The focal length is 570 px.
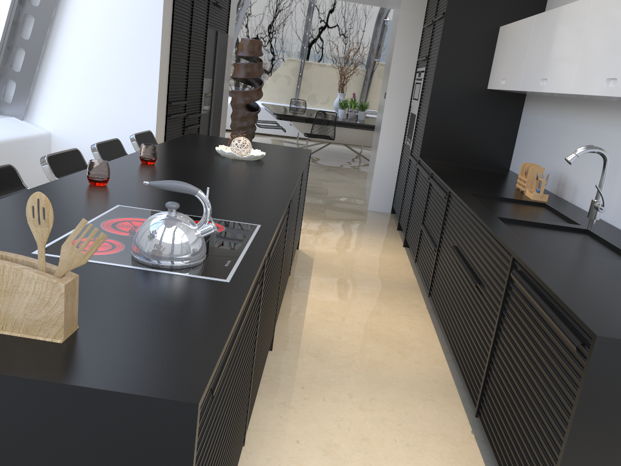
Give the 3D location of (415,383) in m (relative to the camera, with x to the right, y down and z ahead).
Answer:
(0.54, 0.77, 2.92)

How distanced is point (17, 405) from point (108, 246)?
76cm

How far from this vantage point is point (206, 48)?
6399mm

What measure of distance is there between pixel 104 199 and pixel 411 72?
4.79 m

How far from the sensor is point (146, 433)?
1026mm

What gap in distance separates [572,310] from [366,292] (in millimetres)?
2403

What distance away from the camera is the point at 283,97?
43.2 feet

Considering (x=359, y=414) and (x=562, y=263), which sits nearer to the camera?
(x=562, y=263)

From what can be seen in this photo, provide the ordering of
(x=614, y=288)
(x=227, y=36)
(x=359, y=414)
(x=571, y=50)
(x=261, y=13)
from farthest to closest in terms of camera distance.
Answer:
(x=261, y=13), (x=227, y=36), (x=571, y=50), (x=359, y=414), (x=614, y=288)

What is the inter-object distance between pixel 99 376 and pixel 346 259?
12.5 ft

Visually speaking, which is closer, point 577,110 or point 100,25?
point 577,110

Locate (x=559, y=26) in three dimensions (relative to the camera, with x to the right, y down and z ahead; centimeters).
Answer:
(151, -125, 348)

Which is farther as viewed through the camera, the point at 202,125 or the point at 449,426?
the point at 202,125

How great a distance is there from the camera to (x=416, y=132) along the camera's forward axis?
5.57 metres

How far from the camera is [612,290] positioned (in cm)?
199

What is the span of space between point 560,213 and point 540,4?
2.35 m

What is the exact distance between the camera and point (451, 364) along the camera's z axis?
3.18 metres

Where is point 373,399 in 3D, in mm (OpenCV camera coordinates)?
(300, 790, 2724)

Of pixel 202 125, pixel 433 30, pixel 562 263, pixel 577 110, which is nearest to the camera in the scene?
pixel 562 263

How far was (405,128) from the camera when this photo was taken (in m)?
6.50

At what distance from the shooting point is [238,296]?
1.50m

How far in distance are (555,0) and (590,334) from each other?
386cm

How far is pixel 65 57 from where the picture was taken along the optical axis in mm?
5054
